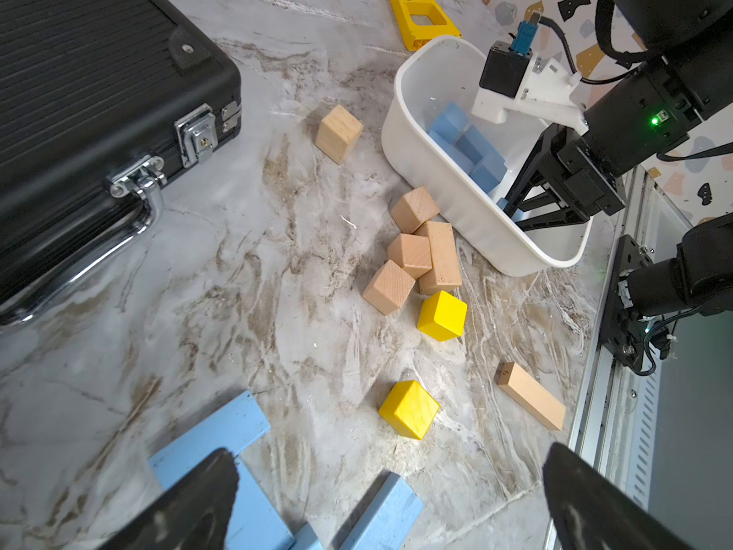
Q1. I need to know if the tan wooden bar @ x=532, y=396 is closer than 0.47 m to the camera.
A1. yep

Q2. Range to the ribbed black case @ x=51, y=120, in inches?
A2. 6.8 in

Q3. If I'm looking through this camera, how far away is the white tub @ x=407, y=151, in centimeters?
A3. 29.4 cm

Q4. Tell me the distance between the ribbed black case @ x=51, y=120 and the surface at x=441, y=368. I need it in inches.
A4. 11.6 in

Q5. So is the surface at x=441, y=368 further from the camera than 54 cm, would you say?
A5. nope

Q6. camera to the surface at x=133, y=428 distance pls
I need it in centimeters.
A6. 19.2 cm

